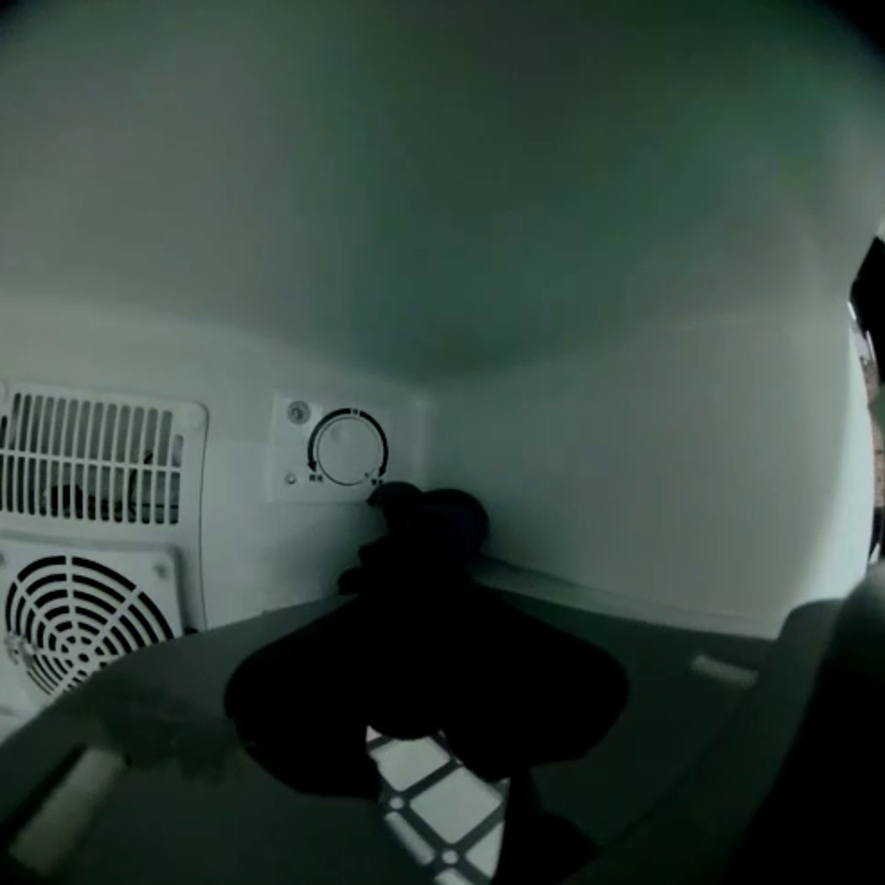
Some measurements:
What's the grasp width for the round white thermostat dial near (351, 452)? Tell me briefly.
Approximately 36 mm.
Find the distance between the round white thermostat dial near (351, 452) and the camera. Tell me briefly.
Approximately 139 mm.
